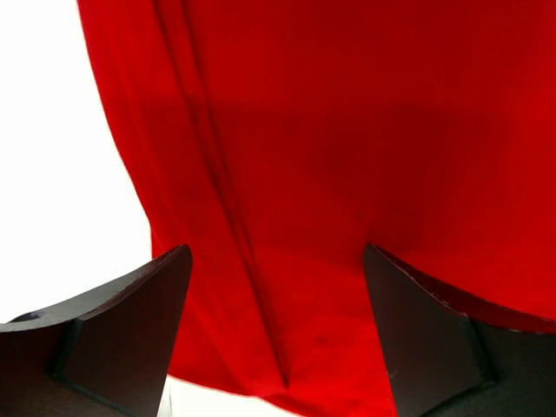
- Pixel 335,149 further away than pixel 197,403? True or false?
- false
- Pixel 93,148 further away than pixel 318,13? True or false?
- true
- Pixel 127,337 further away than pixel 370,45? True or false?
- false
